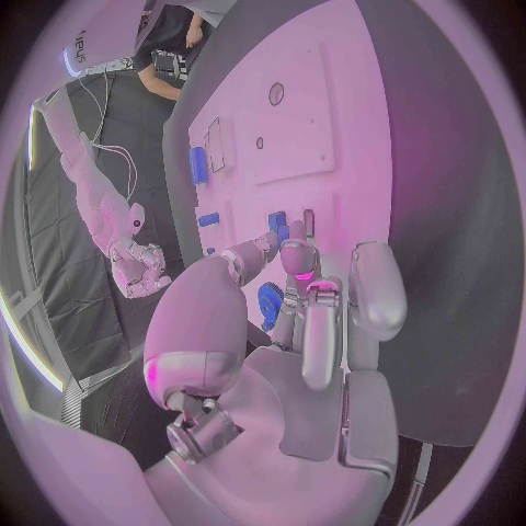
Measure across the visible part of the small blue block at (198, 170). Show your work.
Real span ≈ 6.2 cm
Endpoints: (196, 147), (200, 183)
Apparent span = √((200 - 196)² + (183 - 147)²) = 36 px
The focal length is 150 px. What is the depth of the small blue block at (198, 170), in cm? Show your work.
Distance = focal length · real span / apparent span = 150 · 6.2 / 36 = 25.8 cm
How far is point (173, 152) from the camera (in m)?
0.425
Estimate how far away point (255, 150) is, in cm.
17.5
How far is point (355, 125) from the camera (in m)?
0.095
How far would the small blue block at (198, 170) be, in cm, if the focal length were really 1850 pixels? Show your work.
Distance = focal length · real span / apparent span = 1850 · 6.2 / 36 = 318.6 cm
